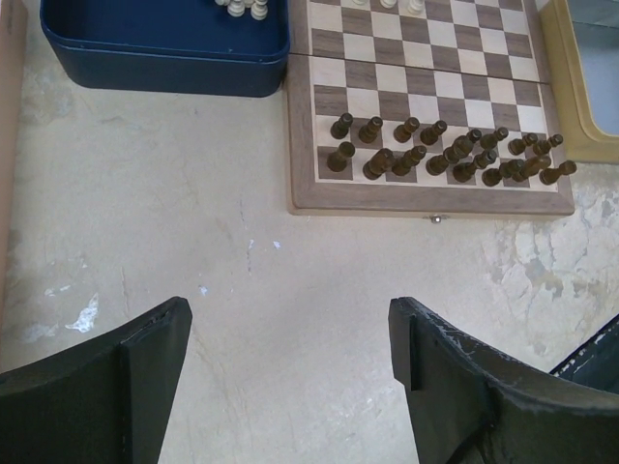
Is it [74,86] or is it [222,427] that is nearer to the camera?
[222,427]

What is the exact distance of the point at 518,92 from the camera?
0.426 m

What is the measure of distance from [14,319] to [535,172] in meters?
0.448

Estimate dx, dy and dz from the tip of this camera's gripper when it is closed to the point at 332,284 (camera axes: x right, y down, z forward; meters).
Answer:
(0.025, 0.019, 0.213)

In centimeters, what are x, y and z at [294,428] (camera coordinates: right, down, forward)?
(-1.2, 15.6, 32.8)

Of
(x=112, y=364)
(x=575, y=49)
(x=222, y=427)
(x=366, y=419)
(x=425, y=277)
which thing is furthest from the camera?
(x=575, y=49)

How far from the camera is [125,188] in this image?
339mm

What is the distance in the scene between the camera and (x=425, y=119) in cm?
39.2

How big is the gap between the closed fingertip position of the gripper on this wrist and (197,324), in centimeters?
20.4

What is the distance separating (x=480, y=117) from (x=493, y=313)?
0.192m

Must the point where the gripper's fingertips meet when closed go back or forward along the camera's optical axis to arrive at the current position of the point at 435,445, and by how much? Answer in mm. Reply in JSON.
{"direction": "back", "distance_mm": 46}

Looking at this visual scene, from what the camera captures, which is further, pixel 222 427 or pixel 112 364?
pixel 222 427

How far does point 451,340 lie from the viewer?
10.0 cm

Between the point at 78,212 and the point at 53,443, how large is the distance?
296mm

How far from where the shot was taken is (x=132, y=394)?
100mm

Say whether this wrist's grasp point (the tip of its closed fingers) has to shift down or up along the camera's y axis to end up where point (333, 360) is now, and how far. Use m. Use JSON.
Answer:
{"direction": "down", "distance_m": 0.081}

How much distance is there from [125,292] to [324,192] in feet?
0.581

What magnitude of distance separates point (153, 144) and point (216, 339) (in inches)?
6.74

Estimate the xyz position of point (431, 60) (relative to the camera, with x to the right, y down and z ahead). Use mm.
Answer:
(121, -170, 409)

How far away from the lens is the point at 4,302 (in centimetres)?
30.2

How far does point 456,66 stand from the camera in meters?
0.415

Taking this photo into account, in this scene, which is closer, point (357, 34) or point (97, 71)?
point (97, 71)

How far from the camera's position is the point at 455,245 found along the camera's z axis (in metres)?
0.398

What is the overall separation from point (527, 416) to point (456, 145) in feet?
1.081

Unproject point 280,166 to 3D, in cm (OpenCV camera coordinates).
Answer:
(-2.5, -5.8, 37.5)

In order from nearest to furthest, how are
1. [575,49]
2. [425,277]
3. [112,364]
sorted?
1. [112,364]
2. [425,277]
3. [575,49]

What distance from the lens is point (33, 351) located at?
0.981ft
